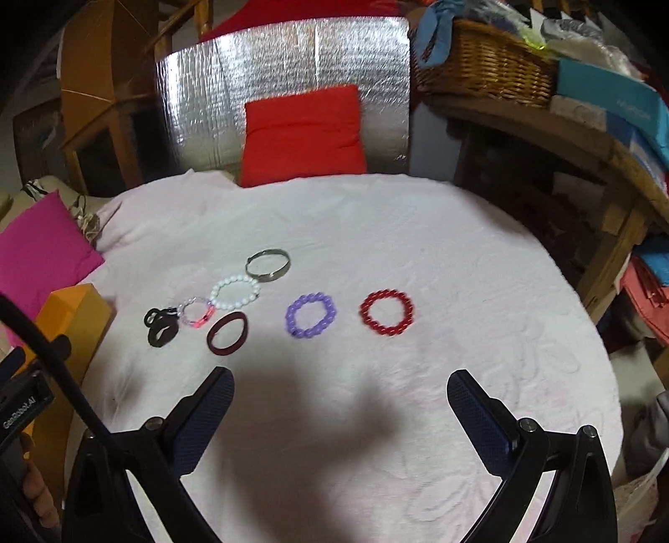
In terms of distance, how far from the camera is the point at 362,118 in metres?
0.785

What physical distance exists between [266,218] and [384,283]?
0.276 m

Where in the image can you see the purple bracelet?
(310, 314)

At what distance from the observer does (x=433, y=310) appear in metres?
0.286

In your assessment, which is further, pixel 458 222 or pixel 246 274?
pixel 458 222

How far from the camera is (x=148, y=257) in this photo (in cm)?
41.6

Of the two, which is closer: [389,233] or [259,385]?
[259,385]

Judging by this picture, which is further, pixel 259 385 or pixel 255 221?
pixel 255 221

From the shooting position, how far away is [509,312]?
0.908 feet

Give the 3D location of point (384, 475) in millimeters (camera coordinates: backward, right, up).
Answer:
(-165, 36, -145)

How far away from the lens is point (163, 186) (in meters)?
0.570

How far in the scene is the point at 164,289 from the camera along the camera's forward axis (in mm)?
334

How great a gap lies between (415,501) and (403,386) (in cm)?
10.8

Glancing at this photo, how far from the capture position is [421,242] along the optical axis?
381mm

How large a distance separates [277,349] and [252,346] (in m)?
0.028

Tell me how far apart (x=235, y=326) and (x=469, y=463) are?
27.8 cm

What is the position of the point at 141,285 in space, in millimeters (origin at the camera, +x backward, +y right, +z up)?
(-348, -338, 14)

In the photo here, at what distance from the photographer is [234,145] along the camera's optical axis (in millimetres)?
851
